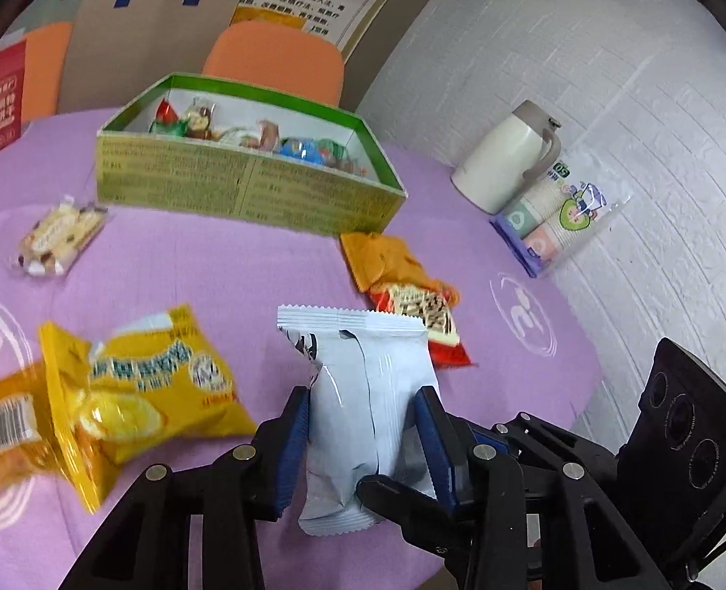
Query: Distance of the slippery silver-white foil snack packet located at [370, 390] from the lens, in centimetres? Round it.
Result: approx. 11 cm
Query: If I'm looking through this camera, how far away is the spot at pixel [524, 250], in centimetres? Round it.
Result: approx. 53 cm
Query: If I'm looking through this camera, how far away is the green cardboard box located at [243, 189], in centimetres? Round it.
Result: approx. 23 cm
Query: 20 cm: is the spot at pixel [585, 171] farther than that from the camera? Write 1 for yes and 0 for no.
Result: 1
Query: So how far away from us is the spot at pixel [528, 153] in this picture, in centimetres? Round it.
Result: approx. 50 cm
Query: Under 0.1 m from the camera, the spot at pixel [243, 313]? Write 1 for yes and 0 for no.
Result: 0
